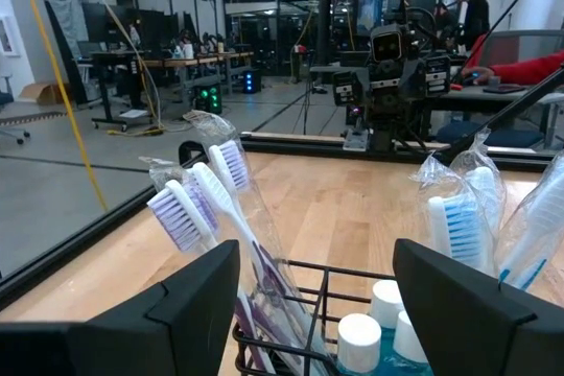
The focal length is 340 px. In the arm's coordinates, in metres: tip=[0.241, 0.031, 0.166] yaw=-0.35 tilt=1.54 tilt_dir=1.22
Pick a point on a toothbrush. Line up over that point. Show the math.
Toothbrush: at (554, 209)
Where the gripper would land: below the picture
Offset right in the picture ≈ 0.113 m
Offset up in the picture ≈ 0.044 m
Picture right, in the arm's axes = (cos(yaw), sin(yaw)) = (cos(-0.35), sin(-0.35)) = (0.939, -0.343)
Picture up, in the arm's axes = (-sin(yaw), cos(yaw)) = (0.343, 0.939)
Move = offset right × picture right + offset up × picture up = 0.113 × (0.939, -0.343) + 0.044 × (0.343, 0.939) = (0.121, 0.003) m
Target = tip + move = (0.241, 0.031) + (0.121, 0.003) = (0.362, 0.034) m
Length of the move = √(0.121² + 0.003²) = 0.121 m
Lined up before moving (within 0.02 m)? 0.121 ≥ 0.02, so no
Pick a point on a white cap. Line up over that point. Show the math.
White cap: at (358, 344)
Where the gripper would land: below the picture
Offset right in the picture ≈ 0.027 m
Offset up in the picture ≈ 0.034 m
Picture right, in the arm's axes = (cos(yaw), sin(yaw)) = (cos(-0.35), sin(-0.35)) = (0.939, -0.343)
Picture up, in the arm's axes = (-sin(yaw), cos(yaw)) = (0.343, 0.939)
Move = offset right × picture right + offset up × picture up = 0.027 × (0.939, -0.343) + 0.034 × (0.343, 0.939) = (0.037, 0.023) m
Target = tip + move = (0.241, 0.031) + (0.037, 0.023) = (0.278, 0.054) m
Length of the move = √(0.037² + 0.023²) = 0.044 m
Lined up before moving (within 0.02 m)? 0.044 ≥ 0.02, so no
